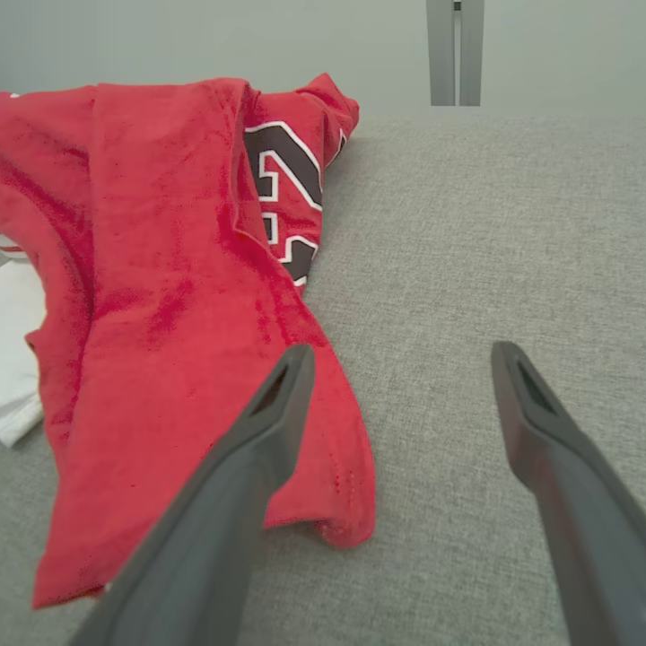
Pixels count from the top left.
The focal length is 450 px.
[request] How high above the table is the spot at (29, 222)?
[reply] 5.0 cm
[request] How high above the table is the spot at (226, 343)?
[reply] 2.0 cm
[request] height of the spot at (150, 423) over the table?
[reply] 2.4 cm
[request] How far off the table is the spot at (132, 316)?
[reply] 3.1 cm
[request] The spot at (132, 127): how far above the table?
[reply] 6.9 cm
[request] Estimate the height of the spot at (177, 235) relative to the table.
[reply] 4.0 cm
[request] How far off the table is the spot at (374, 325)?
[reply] 0.0 cm
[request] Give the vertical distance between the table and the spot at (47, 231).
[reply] 4.8 cm
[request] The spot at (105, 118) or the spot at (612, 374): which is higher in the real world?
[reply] The spot at (105, 118)
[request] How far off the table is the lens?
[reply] 14.8 cm
